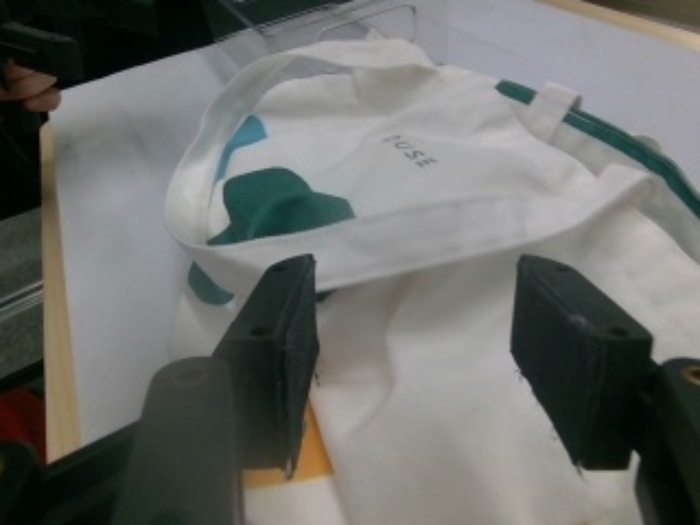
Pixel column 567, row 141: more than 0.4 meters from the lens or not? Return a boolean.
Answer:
false
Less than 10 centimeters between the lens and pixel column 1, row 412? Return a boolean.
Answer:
false
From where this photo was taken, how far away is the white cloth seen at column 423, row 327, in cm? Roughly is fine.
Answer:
approximately 20 centimeters
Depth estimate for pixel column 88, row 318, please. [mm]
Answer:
approximately 275 millimeters
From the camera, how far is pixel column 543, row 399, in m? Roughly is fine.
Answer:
approximately 0.09 meters
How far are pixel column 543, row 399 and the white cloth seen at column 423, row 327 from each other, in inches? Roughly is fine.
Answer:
approximately 5 inches
